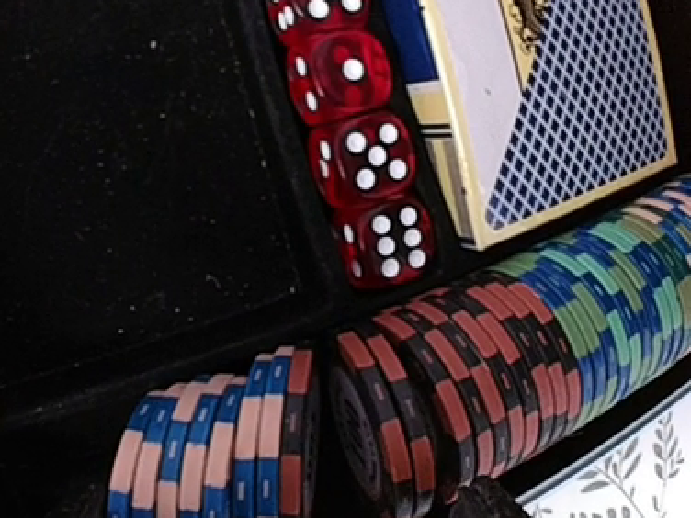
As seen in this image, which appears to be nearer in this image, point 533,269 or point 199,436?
point 199,436

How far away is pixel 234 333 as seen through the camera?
11.6 centimetres

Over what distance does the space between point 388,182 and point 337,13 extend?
3.3cm

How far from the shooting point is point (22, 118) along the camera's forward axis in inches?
4.06

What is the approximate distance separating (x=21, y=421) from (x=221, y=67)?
0.077 m

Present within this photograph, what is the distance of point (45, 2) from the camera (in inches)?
4.00

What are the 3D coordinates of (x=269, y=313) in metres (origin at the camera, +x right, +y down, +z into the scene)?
(-0.015, 0.011, 0.121)

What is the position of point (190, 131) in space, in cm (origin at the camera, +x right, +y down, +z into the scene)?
(-2.9, -2.4, 11.5)

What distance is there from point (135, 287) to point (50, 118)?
0.036m

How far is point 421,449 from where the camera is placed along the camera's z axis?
0.322ft

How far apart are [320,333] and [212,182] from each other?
0.116 feet

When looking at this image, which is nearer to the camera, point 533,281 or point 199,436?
point 199,436

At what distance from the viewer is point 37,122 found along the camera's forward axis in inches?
4.10

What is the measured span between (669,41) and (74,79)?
13.4 centimetres

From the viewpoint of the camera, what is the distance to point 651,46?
13.1 cm

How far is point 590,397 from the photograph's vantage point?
0.112m

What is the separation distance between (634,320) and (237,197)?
3.21 inches

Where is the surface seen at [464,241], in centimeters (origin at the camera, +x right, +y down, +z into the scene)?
(2.4, -0.3, 12.5)

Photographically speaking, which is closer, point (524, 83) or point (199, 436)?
point (199, 436)

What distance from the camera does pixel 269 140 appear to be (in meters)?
0.116

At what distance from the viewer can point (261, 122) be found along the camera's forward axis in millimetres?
117
